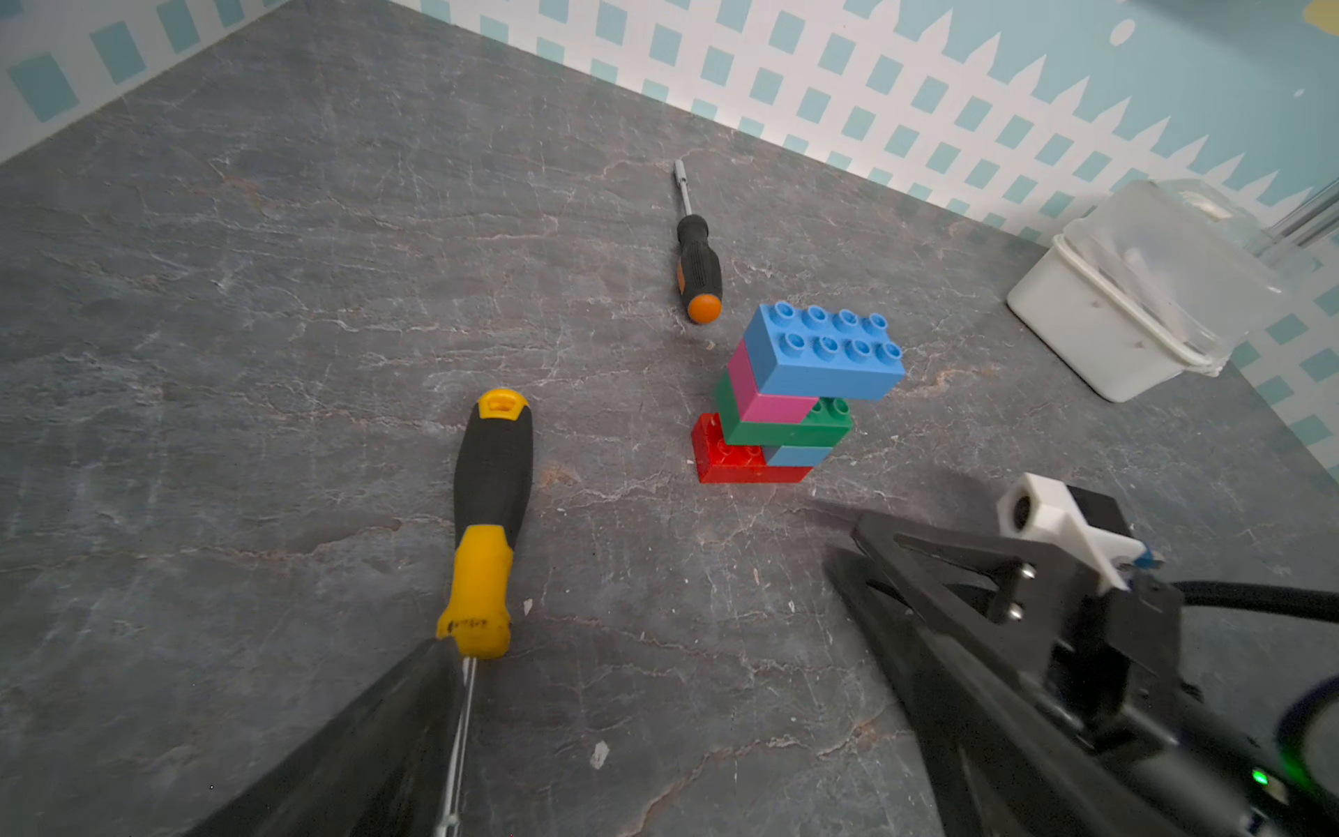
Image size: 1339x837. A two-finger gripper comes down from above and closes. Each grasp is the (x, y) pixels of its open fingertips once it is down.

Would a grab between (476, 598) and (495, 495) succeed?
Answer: No

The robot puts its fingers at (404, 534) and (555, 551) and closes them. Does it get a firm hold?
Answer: Yes

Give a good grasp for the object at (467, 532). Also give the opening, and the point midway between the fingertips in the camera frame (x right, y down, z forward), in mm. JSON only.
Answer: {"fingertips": [[424, 515], [552, 526]], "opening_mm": 53, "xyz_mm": [-81, 46, 204]}

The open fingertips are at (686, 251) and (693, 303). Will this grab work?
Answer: No

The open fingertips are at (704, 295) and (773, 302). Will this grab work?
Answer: No

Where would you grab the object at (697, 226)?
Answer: [[643, 271], [738, 290]]

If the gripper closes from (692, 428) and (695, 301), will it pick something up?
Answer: No

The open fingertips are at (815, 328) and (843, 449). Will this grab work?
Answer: Yes

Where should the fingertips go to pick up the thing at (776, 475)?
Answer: [[716, 347], [881, 407]]

